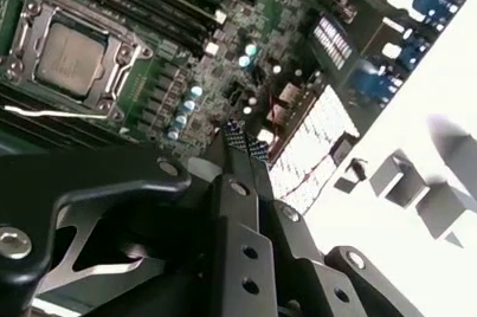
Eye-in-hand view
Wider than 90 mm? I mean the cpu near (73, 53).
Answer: Nope.
